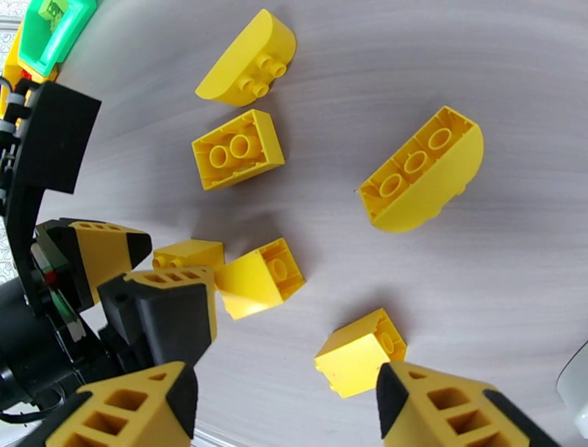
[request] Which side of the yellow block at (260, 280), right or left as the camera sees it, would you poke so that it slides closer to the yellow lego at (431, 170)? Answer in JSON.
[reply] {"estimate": "left"}
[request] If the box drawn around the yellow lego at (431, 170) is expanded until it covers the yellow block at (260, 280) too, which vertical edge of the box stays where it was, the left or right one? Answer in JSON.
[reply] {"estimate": "right"}
